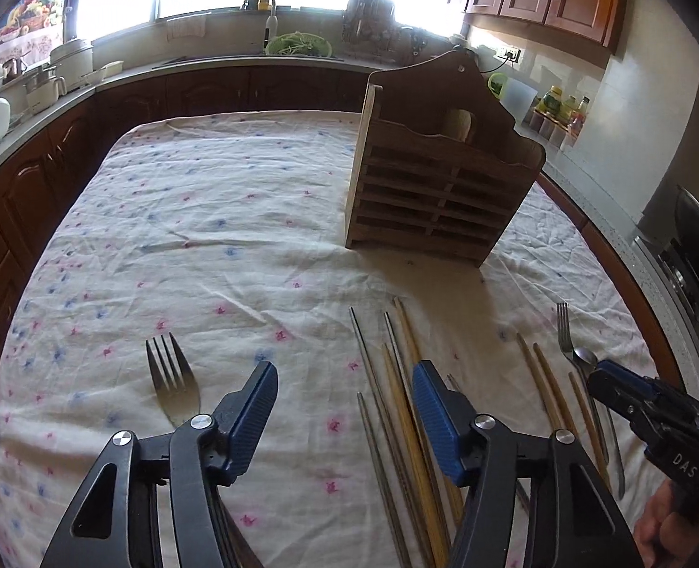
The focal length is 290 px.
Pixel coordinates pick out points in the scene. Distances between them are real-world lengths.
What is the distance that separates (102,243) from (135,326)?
0.12 meters

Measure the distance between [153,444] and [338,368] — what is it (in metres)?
0.13

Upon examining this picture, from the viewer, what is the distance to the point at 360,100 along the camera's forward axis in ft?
3.35

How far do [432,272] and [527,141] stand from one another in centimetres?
15.0

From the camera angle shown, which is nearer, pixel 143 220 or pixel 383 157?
pixel 383 157

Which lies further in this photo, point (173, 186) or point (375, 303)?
point (173, 186)

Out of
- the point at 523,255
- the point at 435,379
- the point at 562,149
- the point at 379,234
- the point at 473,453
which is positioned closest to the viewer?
the point at 473,453

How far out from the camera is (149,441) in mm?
63

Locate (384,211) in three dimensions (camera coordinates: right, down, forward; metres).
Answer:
(0.028, -0.058, 0.227)

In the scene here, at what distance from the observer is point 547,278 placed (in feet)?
0.95

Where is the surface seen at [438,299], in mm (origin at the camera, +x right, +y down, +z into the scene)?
(73, 13, 232)

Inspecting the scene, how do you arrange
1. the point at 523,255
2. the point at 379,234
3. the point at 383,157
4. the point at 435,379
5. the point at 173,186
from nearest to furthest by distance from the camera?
the point at 435,379
the point at 383,157
the point at 379,234
the point at 173,186
the point at 523,255

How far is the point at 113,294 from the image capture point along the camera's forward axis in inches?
6.79

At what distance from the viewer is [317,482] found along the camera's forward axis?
0.423 feet

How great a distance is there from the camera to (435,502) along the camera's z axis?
12.9 centimetres

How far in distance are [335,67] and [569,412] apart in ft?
3.98

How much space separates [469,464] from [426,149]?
0.19 m

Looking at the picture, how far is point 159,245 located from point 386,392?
21.8 cm

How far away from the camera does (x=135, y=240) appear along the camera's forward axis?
8.29 inches

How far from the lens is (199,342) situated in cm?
16.7

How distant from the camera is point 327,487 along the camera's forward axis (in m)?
0.13

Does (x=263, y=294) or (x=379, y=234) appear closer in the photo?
(x=263, y=294)

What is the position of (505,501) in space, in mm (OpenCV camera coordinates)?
(35, 47, 43)
